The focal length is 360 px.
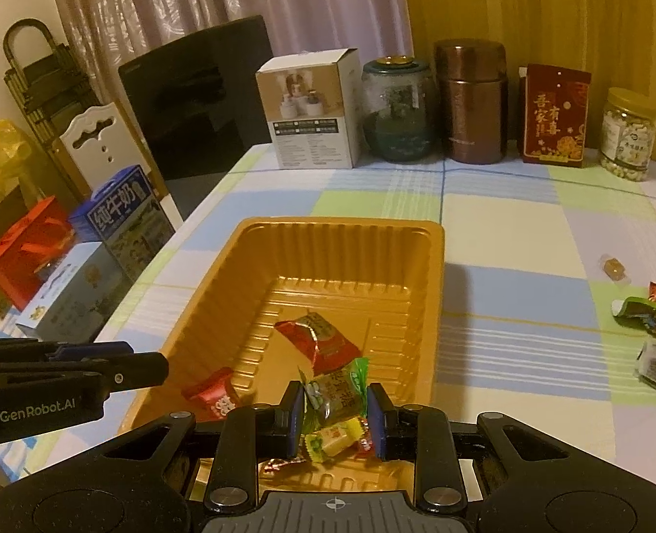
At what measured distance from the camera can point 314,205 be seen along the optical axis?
518 millimetres

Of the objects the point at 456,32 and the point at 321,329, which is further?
the point at 456,32

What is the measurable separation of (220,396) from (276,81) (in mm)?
456

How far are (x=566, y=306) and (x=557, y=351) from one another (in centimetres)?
5.7

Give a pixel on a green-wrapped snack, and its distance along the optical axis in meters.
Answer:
(336, 391), 0.136 meters

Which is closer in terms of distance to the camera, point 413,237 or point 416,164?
point 413,237

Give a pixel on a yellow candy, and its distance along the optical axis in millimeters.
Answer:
(334,442), 238 millimeters

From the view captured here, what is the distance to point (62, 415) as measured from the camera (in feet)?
0.333

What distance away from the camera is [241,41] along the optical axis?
75.9 centimetres

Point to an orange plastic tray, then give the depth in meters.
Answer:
(434, 279), 0.285 meters

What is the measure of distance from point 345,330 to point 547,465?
28.6cm

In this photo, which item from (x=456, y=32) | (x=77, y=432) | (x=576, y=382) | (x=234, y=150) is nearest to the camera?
(x=576, y=382)

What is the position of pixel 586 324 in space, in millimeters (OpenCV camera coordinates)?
(247, 49, 282)

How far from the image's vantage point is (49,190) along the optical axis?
4.816 ft

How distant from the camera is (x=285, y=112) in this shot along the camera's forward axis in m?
0.541

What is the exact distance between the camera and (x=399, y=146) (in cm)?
54.7

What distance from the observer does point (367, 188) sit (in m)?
0.529

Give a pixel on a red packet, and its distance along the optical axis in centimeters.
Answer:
[321,337], 29.8 centimeters

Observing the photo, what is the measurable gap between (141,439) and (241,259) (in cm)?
30.6

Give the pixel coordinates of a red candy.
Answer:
[212, 393]

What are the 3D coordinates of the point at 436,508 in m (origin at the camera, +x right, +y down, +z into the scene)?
(0.019, 0.041, 0.050)

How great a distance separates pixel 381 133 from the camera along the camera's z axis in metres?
0.548

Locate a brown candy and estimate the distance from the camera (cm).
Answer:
[614,269], 30.8 cm
